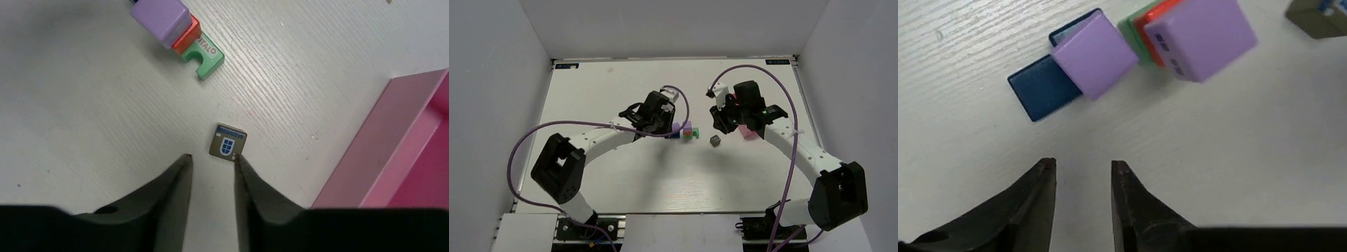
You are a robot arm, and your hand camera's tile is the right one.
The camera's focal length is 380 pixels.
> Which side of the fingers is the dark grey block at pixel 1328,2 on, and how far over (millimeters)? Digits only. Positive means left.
-139
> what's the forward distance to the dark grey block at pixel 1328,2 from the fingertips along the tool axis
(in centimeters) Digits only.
11.2
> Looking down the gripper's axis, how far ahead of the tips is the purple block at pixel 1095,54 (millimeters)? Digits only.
53
